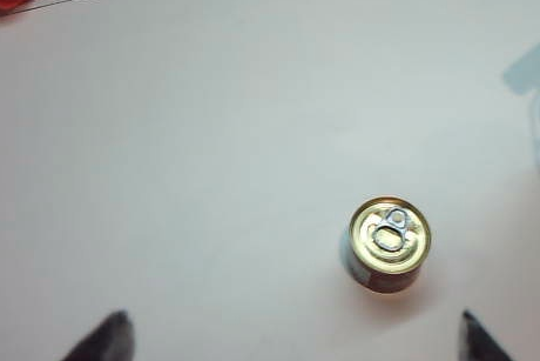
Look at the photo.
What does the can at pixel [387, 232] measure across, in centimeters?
roughly 5.0 cm
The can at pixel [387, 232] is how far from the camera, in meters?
0.327 m from the camera.
